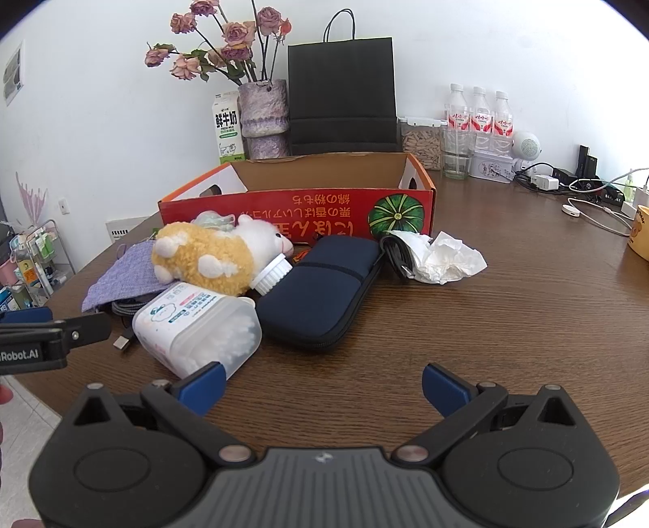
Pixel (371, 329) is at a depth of 231 mm.
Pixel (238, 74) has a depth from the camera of 585 mm.
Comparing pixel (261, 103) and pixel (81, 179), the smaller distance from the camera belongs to pixel (261, 103).
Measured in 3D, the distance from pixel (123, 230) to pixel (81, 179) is 370 mm.
